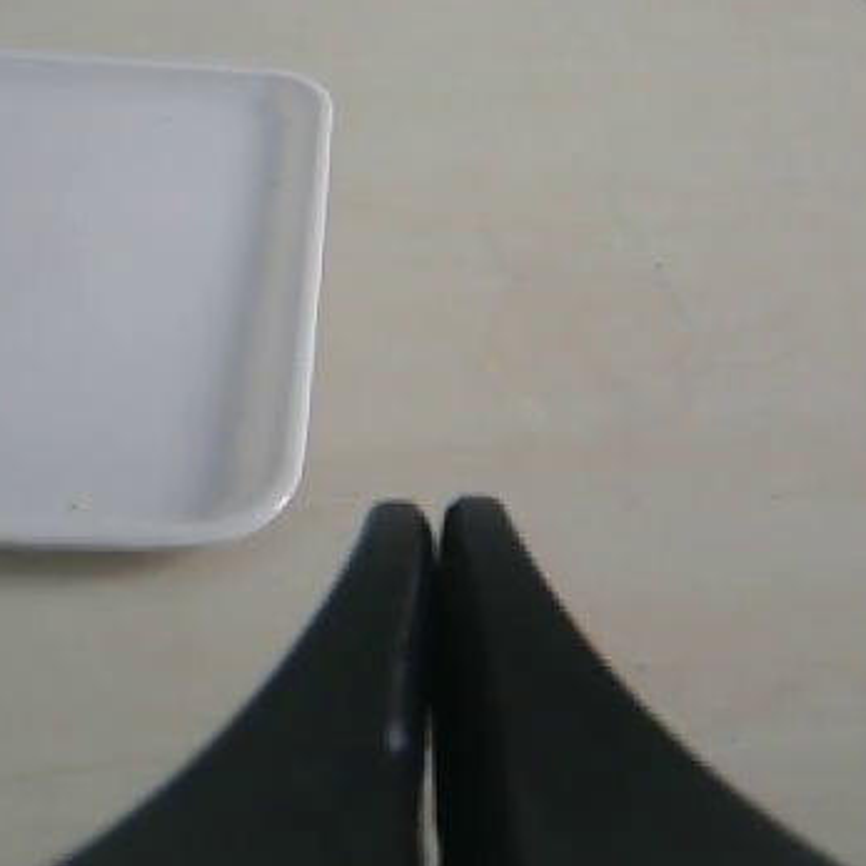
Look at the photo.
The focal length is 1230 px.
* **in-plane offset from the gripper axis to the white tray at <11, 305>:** left 141 mm / down 86 mm
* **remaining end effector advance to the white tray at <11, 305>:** 279 mm
